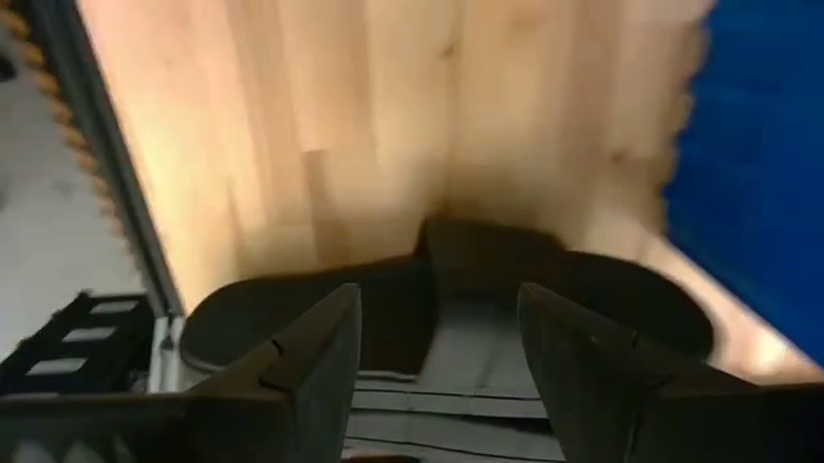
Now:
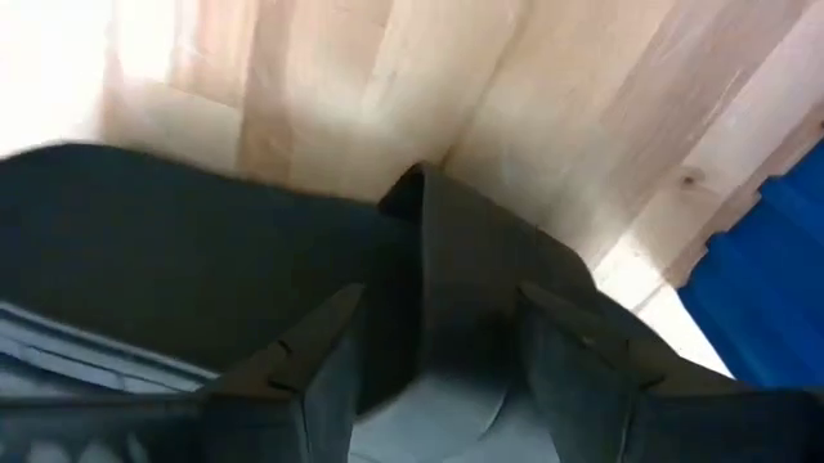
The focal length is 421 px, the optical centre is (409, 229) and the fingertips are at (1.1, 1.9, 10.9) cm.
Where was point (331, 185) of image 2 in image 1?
[379, 253]
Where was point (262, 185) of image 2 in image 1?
[335, 270]
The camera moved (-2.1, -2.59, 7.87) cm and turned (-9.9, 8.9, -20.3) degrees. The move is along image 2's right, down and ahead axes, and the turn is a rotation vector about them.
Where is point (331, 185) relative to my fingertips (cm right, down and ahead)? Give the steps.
In image 1: (379, 253)
Lens distortion: small
Corrected for the turn = (379, 253) rotated by (9.9, -8.9, 20.3) degrees = (319, 157)
Shift in y = 157 - 185 = -28 px
Pixels from centre = 157 - 229 = -72 px
Depth = (focal length * move down - pixels from centre * move ahead) / shift = (421 * (-2.59) - (-72) * 7.87) / (-28) = (-1090.39 - (-566.64)) / (-28) = -523.75 / (-28) = 18.7 cm
Right of the camera = (x - centre x) * depth / focal length = (331 - 409) * 18.7 / 421 = -3.5 cm
Down from the camera = (y - centre y) * depth / focal length = (185 - 229) * 18.7 / 421 = -2.0 cm
From the fingertips = (right, down, depth) - fingertips = (-3.5, -2.0, 18.7) - (1.1, 1.9, 10.9) = (-4.6, -3.9, 7.8) cm
Between the fingers? no
